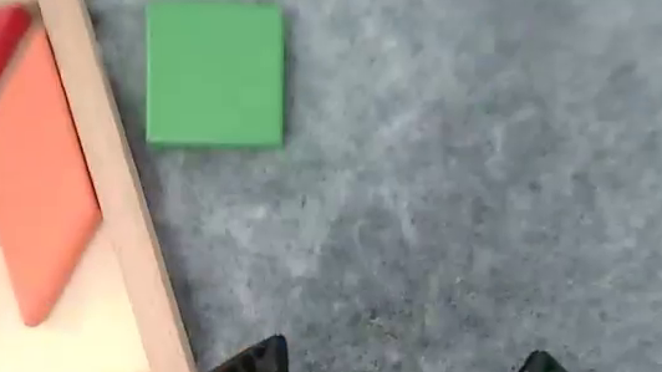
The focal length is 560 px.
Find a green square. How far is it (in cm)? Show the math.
Location: (215, 75)
Edges: (215, 1), (215, 147)
Size in the image = 147 - 1 = 146 px
True size: about 3.8 cm
Depth = focal length * true size / size in the image = 560 * 3.8 / 146 = 14.6 cm
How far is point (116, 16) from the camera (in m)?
0.155
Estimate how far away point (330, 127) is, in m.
0.158
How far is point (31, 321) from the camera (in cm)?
14.6
